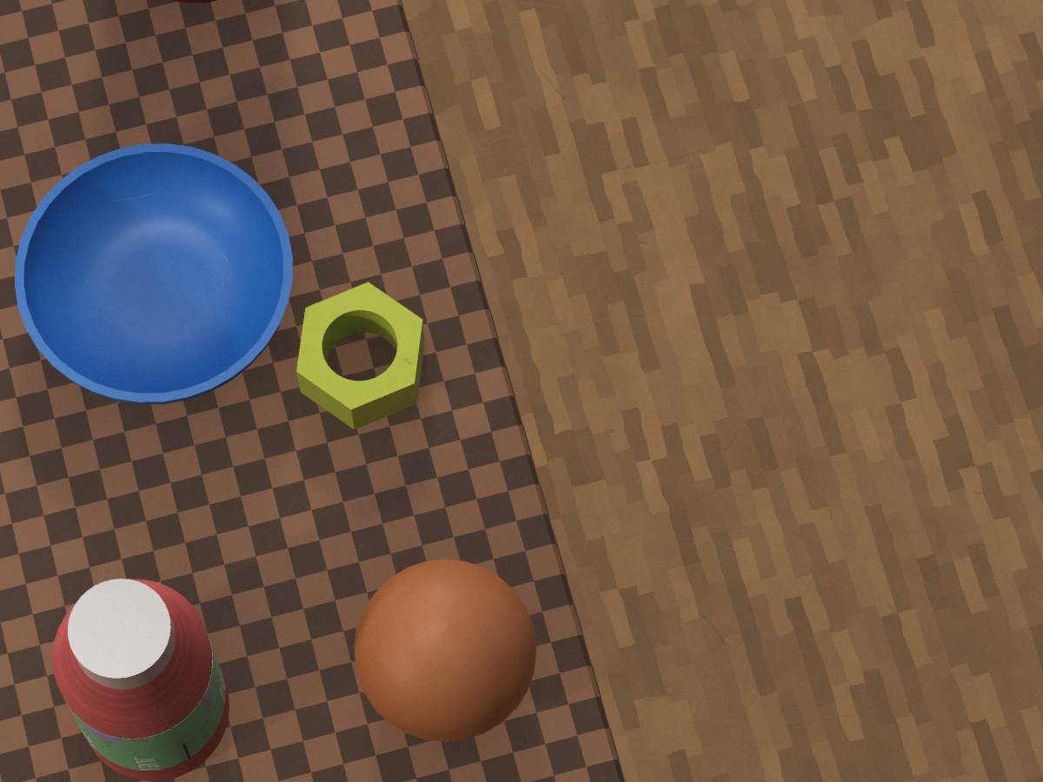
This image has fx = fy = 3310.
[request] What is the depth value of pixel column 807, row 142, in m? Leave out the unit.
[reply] 1.843
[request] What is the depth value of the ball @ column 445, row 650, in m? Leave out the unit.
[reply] 1.000
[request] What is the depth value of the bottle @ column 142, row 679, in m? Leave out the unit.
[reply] 0.964
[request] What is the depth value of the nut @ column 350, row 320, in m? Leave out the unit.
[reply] 1.083
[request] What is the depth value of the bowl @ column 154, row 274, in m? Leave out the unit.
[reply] 1.098
